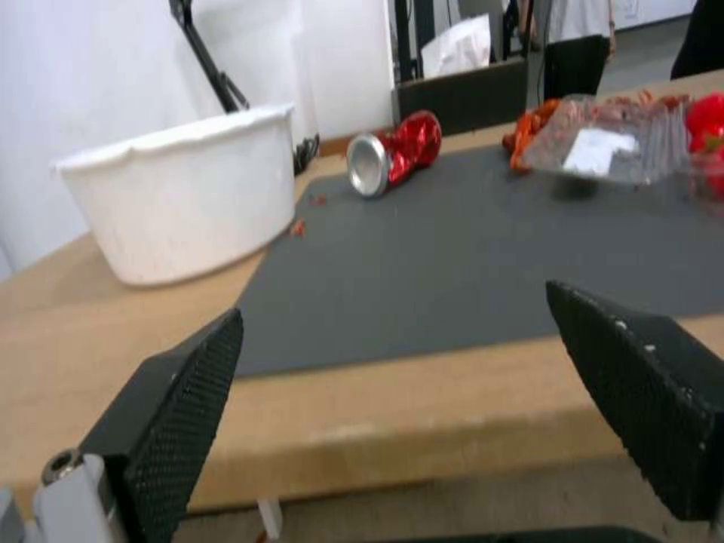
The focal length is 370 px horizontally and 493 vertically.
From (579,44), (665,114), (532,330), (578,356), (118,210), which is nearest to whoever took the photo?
(578,356)

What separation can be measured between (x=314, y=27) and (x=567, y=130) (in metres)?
0.486

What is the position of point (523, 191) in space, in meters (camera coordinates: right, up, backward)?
(0.158, 0.061, -0.352)

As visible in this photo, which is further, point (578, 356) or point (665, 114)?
point (665, 114)

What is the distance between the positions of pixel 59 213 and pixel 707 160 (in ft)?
3.633

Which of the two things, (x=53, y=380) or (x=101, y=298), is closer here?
(x=53, y=380)

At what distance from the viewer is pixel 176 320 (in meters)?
0.282

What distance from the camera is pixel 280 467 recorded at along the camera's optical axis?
0.163 metres

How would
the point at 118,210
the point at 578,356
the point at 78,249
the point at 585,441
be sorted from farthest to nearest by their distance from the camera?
the point at 78,249, the point at 118,210, the point at 585,441, the point at 578,356

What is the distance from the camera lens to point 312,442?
160 mm

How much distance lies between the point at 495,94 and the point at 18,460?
0.694 metres

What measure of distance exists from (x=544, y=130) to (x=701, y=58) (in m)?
1.805

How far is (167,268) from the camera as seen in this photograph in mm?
326

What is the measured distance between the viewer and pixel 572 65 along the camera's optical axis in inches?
76.28

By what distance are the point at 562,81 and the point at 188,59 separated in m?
1.967

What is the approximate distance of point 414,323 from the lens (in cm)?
21.4

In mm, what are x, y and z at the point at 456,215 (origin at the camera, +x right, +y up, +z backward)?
(88, 42, -335)

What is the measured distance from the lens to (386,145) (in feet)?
1.442

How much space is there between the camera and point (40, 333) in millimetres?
310

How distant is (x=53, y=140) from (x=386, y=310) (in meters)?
0.910

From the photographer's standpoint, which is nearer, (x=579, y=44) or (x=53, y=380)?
(x=53, y=380)

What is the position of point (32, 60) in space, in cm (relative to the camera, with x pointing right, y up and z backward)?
(-66.8, 32.9, -73.3)

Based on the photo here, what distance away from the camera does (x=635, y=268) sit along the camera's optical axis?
21.5 cm
